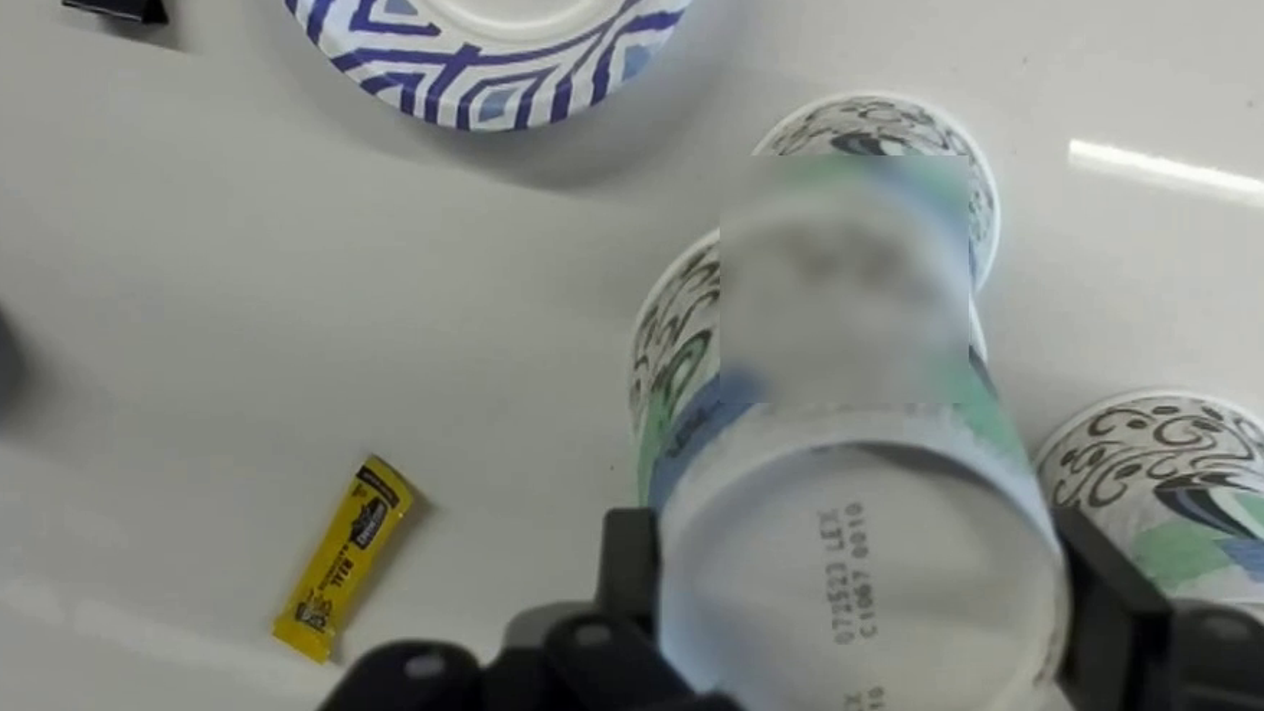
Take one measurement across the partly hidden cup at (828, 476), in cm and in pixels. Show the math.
True size ≈ 5.4 cm
Opposite edges: (656, 508), (1020, 442)
Size in the image = √((1020 - 656)² + (508 - 442)²) = 370 px
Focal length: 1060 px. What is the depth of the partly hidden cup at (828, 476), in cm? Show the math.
Depth = focal length · true size / size in the image = 1060 · 5.4 / 370 = 15.5 cm
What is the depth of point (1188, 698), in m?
0.103
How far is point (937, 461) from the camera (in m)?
0.143
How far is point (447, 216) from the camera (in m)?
0.390
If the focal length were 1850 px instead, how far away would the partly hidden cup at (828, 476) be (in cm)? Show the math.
Depth = focal length · true size / size in the image = 1850 · 5.4 / 370 = 27.0 cm
